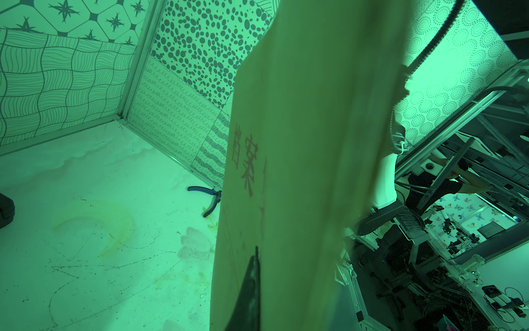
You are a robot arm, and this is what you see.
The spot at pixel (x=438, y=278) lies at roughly 2427 mm from the camera.
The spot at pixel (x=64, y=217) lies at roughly 423 mm from the camera.
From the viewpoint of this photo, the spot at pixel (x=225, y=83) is 690 mm away.
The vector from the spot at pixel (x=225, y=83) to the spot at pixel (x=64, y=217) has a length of 570 mm.
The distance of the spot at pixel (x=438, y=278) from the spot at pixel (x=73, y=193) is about 3677 mm.
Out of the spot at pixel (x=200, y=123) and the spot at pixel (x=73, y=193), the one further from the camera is the spot at pixel (x=200, y=123).
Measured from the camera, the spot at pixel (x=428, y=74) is 592 mm away.
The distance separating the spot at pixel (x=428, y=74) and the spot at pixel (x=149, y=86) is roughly 991 mm.
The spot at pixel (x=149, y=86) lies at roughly 741 mm from the camera.
